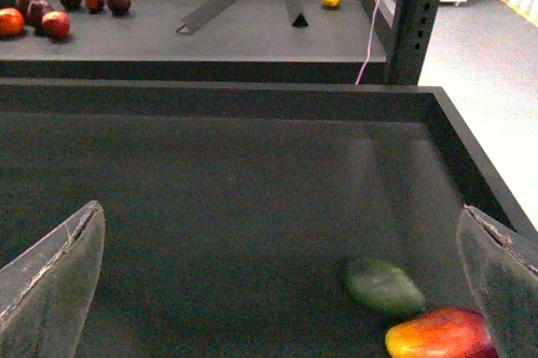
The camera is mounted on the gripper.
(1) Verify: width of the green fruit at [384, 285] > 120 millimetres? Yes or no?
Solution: No.
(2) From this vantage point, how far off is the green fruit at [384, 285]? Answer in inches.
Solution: I'd say 19.2 inches.
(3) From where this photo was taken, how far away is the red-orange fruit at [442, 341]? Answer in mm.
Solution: Looks like 429 millimetres.
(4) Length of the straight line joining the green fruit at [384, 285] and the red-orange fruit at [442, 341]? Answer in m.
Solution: Straight line: 0.079 metres.
